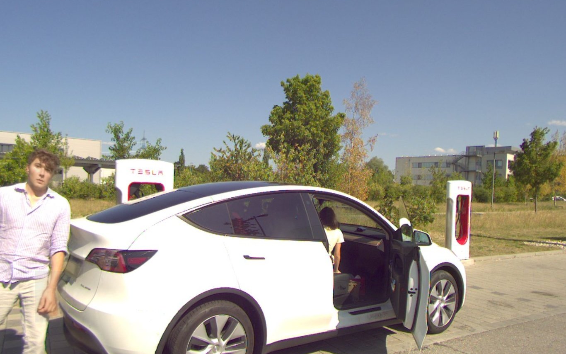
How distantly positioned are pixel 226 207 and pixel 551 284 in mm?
6868

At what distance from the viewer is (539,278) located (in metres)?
8.03

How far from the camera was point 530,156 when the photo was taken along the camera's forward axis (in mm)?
27738

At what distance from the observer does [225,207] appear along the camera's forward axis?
3.51 metres

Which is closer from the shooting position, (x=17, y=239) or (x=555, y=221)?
(x=17, y=239)

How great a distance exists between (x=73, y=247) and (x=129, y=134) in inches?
194

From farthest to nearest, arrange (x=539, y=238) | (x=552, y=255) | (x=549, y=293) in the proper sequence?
(x=539, y=238) > (x=552, y=255) > (x=549, y=293)

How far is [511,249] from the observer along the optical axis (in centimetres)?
1106

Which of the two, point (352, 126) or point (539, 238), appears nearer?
point (539, 238)

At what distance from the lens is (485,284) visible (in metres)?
7.24

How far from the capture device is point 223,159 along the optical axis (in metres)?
34.6

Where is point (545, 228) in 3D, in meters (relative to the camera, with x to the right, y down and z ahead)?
(11.19, 2.14, 18.23)

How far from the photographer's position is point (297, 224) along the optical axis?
377 centimetres

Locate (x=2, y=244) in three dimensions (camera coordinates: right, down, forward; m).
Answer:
(-1.98, 0.45, 2.72)

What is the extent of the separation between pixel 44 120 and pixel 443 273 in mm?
27184

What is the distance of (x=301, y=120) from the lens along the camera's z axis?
1484 centimetres

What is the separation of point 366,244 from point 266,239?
59.7 inches

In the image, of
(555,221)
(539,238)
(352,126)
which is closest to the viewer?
(539,238)

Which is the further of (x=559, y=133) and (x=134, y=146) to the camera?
(x=559, y=133)

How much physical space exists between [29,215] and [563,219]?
24.8 metres

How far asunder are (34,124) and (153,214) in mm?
25992

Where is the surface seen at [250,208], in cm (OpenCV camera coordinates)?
(-36, 33, 442)

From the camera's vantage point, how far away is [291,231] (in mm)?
3667
